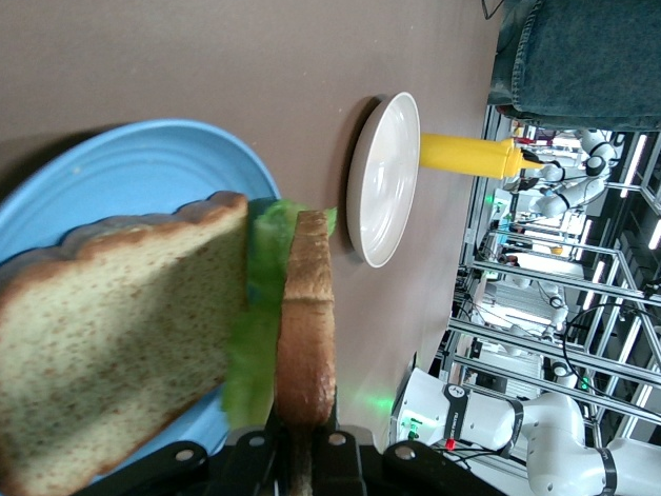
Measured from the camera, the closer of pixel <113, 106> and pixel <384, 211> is pixel <113, 106>.
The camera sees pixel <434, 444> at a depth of 970 millimetres.
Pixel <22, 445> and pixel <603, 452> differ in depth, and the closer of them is pixel <22, 445>.
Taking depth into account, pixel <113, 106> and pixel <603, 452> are 1061 millimetres apart.
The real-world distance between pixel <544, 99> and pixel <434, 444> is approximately 971 millimetres.
